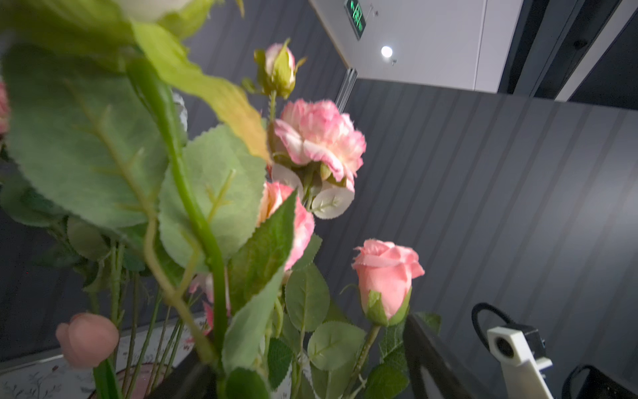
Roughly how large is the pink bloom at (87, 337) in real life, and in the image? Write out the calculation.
Real span ≈ 4.5 cm
Edges: (74, 315), (101, 361)
Span in the image = √((101 - 74)² + (361 - 315)²) = 53 px
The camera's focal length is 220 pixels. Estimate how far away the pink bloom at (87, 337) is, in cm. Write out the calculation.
Depth = focal length · real span / span in the image = 220 · 4.5 / 53 = 18.7 cm
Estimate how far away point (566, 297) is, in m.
0.508
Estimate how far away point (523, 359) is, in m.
0.246
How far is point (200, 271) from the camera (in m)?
0.072
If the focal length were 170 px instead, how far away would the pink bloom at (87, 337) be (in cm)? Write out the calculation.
Depth = focal length · real span / span in the image = 170 · 4.5 / 53 = 14.4 cm
